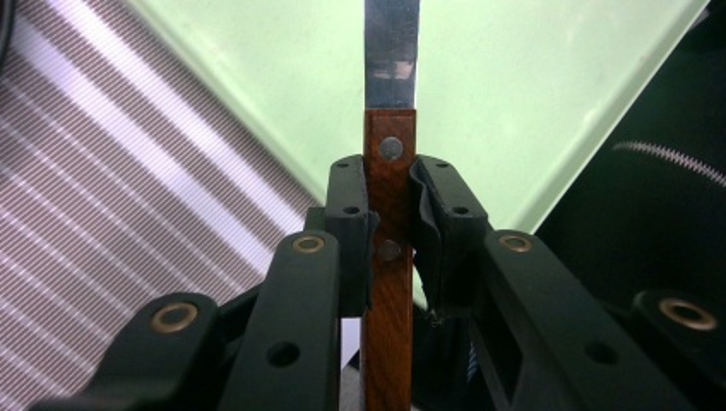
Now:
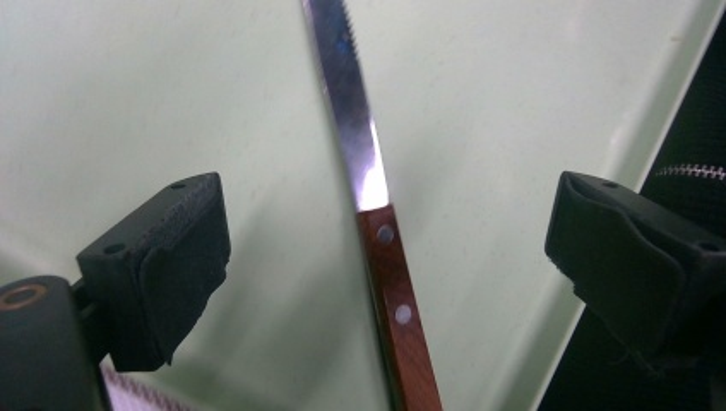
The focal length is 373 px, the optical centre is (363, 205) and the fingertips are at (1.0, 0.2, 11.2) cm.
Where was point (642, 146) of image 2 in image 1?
[604, 125]
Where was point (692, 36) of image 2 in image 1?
[654, 58]
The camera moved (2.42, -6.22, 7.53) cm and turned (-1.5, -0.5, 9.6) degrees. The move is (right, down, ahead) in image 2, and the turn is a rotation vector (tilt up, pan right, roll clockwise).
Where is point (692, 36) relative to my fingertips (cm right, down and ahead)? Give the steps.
In image 1: (654, 58)
Lens distortion: small
Corrected for the turn = (654, 58) rotated by (1.5, 0.5, -9.6) degrees = (633, -2)
Parallax in x = 633 - 692 = -59 px
Pixels from centre = 633 - 363 = 270 px
Depth = (focal length * move right - pixels from centre * move ahead) / parallax = (373 * 2.42 - 270 * 7.53) / (-59) = (902.66 - 2033.1) / (-59) = -1130.44 / (-59) = 19.2 cm
Right of the camera: about 17.1 cm
Down from the camera: about -8.8 cm
Offset = (right, down, depth) - fingertips = (17.1, -8.8, 19.2) - (1.0, 0.2, 11.2) = (16.1, -9.0, 8.0) cm
Would the fingertips close on that exact spot? no
